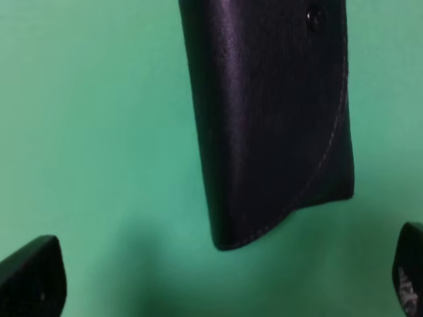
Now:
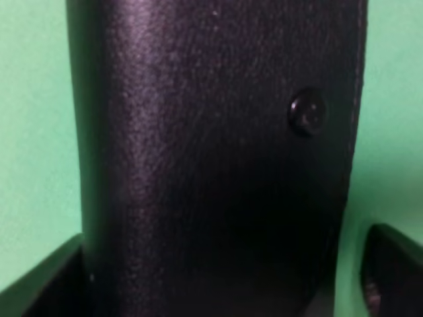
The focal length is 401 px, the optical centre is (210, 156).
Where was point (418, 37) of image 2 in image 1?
out of view
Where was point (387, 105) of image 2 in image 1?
[370, 25]
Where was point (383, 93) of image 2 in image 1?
[365, 18]
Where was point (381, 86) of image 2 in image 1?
[363, 13]
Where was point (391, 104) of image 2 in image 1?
[372, 24]
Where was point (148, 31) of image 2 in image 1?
out of view
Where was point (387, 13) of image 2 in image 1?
out of view
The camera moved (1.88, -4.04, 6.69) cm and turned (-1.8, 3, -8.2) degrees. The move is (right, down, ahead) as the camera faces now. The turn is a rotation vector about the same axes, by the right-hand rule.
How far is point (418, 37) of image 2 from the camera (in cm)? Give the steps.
Match in image 1: out of view, so can't triangulate
Depth by eye: about 11.9 cm
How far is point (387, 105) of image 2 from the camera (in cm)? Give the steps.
Match in image 1: (370, 25)
Lens distortion: small
With the camera's turn undone = (370, 25) rotated by (1.8, -3, 8.2) degrees = (365, 36)
Shift in y = 36 - 105 = -69 px
Pixels from centre = 36 - 156 = -120 px
Depth = (focal length * move down - pixels from centre * move ahead) / shift = (401 * (-4.04) - (-120) * 6.69) / (-69) = (-1620.04 - (-802.8)) / (-69) = -817.24 / (-69) = 11.8 cm
